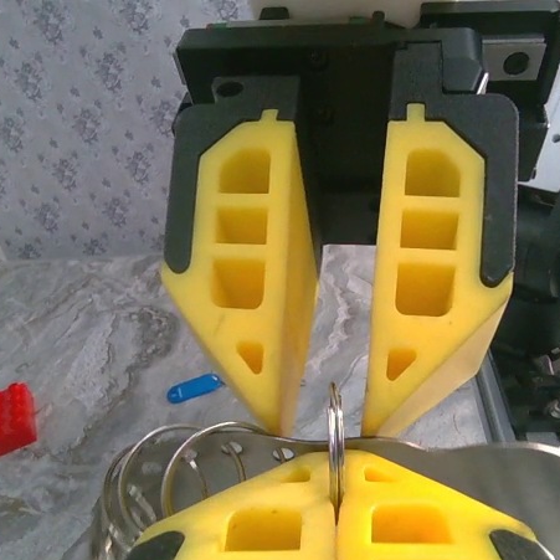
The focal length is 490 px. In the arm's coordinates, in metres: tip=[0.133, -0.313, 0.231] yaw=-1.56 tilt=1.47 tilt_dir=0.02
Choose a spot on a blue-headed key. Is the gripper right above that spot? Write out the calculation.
Blue-headed key: pixel (194, 388)
Spot straight below the gripper: below the picture
Gap right in the picture ≈ -0.146 m
Gap up in the picture ≈ 0.268 m
Picture right, in the arm's axes = (cos(yaw), sin(yaw)) = (cos(-1.56), sin(-1.56)) = (0.011, -1.000)
Picture up, in the arm's axes = (-sin(yaw), cos(yaw)) = (1.000, 0.011)
Move = gap right · picture right + gap up · picture up = -0.146 · (0.011, -1.000) + 0.268 · (1.000, 0.011) = (0.266, 0.149) m
New position = tip + move = (0.133, -0.313) + (0.266, 0.149) = (0.399, -0.164) m
Length of the move = √(0.266² + 0.149²) = 0.305 m
Lined up (within 0.02 m)? 0.305 ≥ 0.02, so no
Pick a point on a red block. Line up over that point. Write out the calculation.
Red block: pixel (10, 417)
Spot straight below the gripper: below the picture
Gap right in the picture ≈ -0.290 m
Gap up in the picture ≈ 0.227 m
Picture right, in the arm's axes = (cos(yaw), sin(yaw)) = (cos(-1.56), sin(-1.56)) = (0.011, -1.000)
Picture up, in the arm's axes = (-sin(yaw), cos(yaw)) = (1.000, 0.011)
Move = gap right · picture right + gap up · picture up = -0.290 · (0.011, -1.000) + 0.227 · (1.000, 0.011) = (0.224, 0.292) m
New position = tip + move = (0.133, -0.313) + (0.224, 0.292) = (0.357, -0.021) m
Length of the move = √(0.224² + 0.292²) = 0.368 m
Lined up to begin with (within 0.02 m)? 0.368 ≥ 0.02, so no
